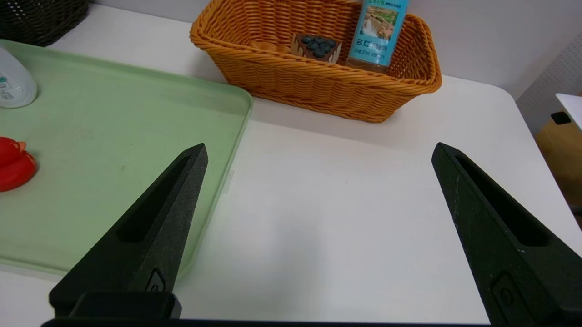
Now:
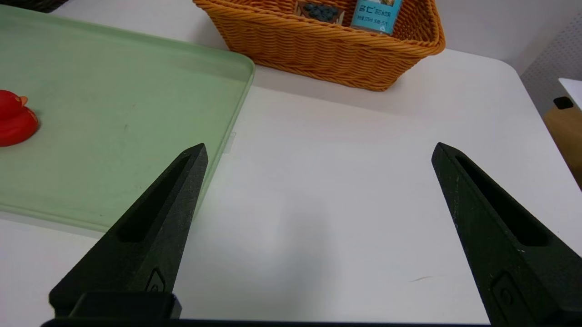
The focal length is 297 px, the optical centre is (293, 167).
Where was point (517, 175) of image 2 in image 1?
hidden
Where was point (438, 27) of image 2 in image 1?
[434, 63]
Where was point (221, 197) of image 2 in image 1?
[219, 242]
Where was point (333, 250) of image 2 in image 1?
[331, 297]
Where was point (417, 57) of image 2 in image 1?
[414, 95]
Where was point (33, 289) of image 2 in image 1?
out of view
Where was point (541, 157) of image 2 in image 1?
[539, 190]
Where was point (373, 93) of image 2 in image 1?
[371, 124]
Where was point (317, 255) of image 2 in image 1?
[315, 304]
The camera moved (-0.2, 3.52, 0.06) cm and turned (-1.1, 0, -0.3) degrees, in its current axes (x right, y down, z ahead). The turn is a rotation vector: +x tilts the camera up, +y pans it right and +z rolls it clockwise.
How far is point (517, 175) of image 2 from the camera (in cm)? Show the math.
Match in image 1: hidden, so can't triangulate
Depth by eye ≈ 33.6 cm
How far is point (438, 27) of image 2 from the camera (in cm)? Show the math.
Match in image 1: (434, 63)
Lens distortion: small
With the camera's turn undone = (434, 63) rotated by (1.1, 0, 0.3) degrees = (436, 57)
Disparity in y = 57 − 27 = 30 px
Pixels from centre = 57 − 167 = -110 px
Depth = (focal length × move down − pixels from centre × move ahead) ÷ disparity = (297 × 3.52 − (-110) × 0.06) ÷ 30 = (1045.44 − (-6.6)) ÷ 30 = 1052.04 ÷ 30 = 35.1 cm
